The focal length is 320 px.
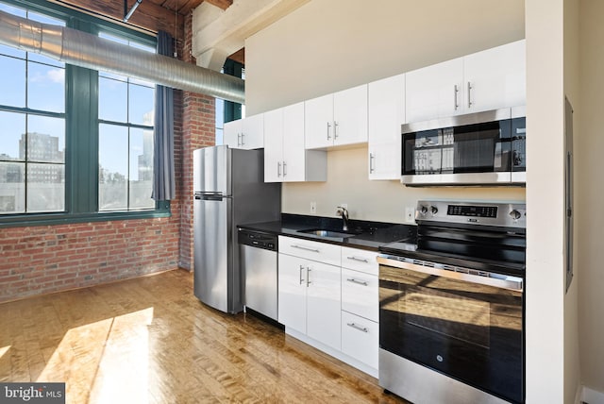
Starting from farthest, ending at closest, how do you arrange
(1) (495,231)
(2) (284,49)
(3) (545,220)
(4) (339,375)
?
(2) (284,49)
(4) (339,375)
(1) (495,231)
(3) (545,220)

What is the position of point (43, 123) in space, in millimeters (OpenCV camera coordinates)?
(-3312, -1011, 4090)

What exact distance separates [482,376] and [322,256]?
1.30m

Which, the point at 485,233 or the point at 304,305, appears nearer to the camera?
the point at 485,233

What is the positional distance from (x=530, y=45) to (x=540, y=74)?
15 centimetres

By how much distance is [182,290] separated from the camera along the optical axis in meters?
4.28

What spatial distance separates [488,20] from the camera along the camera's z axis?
7.61 feet

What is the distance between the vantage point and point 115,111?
15.3 ft

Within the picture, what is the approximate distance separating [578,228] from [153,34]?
5.77 m

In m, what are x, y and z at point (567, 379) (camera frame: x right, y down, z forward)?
(1.34, 0.90, 1.61)

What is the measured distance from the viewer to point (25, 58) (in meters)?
3.95

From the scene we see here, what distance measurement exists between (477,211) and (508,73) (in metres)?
0.85

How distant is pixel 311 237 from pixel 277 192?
4.42 feet

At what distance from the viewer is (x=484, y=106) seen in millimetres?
1991

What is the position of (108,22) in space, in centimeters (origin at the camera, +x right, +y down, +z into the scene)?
(-275, -255, 452)

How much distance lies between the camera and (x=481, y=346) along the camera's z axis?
67.9 inches

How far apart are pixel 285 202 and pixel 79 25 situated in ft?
12.1

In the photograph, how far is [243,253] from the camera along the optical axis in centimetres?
343

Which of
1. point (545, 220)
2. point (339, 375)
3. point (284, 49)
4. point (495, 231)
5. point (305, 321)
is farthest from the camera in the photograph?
point (284, 49)

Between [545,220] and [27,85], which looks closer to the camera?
[545,220]

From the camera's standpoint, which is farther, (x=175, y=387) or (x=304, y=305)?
(x=304, y=305)

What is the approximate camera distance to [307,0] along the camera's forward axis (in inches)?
141

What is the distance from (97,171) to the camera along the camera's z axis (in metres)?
4.49
